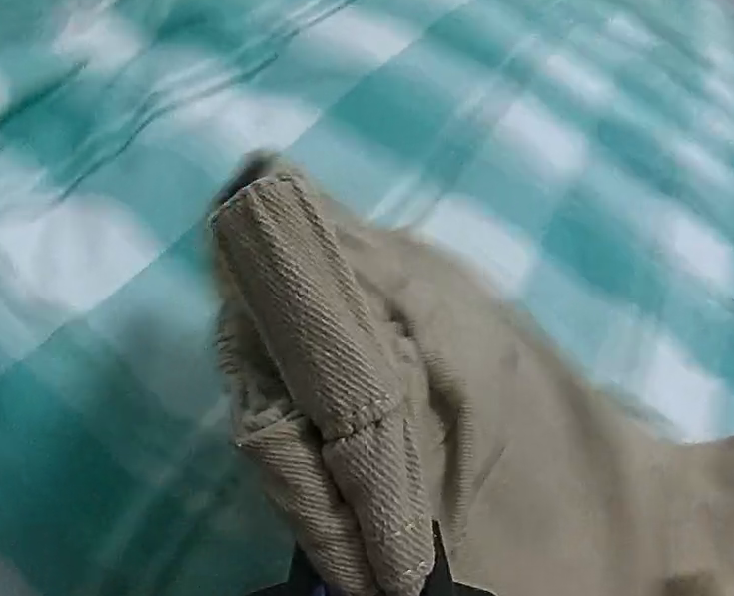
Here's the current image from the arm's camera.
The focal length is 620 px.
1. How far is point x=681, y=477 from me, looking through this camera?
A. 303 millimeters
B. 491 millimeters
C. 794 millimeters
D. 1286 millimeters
A.
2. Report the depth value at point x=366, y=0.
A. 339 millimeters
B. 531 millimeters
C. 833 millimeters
B.
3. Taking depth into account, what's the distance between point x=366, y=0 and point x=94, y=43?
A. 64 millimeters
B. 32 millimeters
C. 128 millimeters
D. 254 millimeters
D.
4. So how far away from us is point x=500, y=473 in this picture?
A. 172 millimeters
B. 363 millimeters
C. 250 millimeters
C.
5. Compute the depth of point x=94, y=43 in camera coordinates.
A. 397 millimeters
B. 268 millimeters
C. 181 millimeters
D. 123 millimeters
A.
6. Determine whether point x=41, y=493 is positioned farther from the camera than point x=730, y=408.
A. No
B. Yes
A.
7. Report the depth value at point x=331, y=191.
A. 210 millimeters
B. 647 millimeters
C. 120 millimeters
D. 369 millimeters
D.
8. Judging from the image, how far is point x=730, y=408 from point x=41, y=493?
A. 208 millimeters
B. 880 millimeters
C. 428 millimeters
C.
